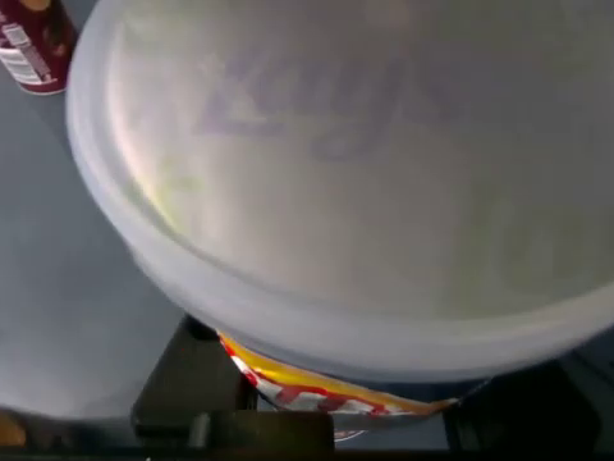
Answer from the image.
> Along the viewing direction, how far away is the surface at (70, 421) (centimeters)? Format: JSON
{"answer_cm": 22.6}
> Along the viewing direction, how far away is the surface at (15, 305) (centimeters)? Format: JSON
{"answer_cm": 26.2}
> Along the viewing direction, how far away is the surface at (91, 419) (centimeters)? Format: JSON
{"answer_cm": 22.7}
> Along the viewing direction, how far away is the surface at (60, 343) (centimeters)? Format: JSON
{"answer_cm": 24.9}
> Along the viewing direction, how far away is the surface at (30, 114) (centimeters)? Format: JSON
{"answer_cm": 35.2}
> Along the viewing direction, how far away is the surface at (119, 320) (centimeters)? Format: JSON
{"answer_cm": 25.6}
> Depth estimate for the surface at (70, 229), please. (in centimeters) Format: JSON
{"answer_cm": 29.2}
